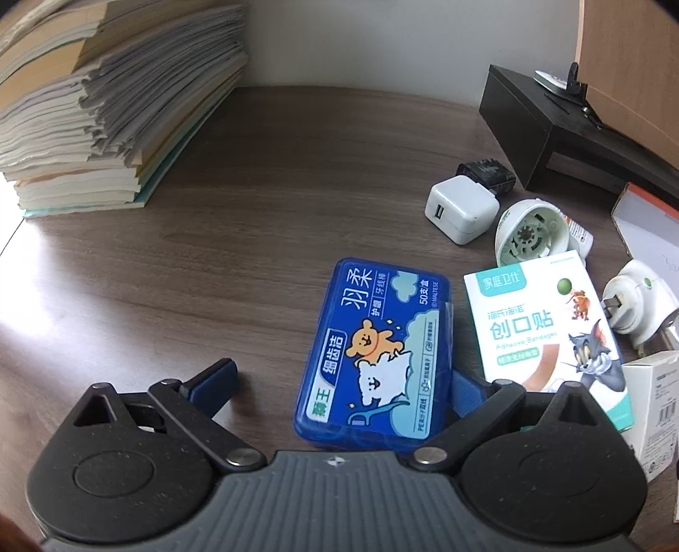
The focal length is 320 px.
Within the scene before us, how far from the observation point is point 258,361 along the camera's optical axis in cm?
15.7

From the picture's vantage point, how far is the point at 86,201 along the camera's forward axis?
0.218 metres

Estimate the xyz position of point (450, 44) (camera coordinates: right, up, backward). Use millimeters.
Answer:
(150, 330, -310)

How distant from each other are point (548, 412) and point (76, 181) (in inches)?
13.64

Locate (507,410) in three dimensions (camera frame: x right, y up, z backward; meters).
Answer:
(0.048, -0.034, -0.076)

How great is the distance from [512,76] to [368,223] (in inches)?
11.34

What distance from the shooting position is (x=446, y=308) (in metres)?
0.141

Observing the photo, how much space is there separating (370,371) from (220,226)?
0.503 ft

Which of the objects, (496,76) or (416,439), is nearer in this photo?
(416,439)

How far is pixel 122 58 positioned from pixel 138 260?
0.496 feet

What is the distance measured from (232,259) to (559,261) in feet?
0.633

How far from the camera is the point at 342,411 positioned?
112 millimetres

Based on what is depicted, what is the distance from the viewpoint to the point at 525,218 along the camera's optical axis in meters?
0.159

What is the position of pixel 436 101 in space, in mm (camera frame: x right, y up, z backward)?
(134, 258, -364)

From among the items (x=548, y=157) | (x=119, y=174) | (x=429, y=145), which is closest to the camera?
(x=119, y=174)

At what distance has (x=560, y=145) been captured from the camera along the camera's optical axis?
8.37 inches

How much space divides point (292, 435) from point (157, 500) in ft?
0.327

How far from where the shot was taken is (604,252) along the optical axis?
0.216m

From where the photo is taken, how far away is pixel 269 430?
13.6 centimetres

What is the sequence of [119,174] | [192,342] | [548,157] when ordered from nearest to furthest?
1. [192,342]
2. [119,174]
3. [548,157]

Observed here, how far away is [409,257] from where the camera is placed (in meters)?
0.199

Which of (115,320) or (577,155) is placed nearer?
(115,320)

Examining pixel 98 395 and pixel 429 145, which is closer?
pixel 98 395
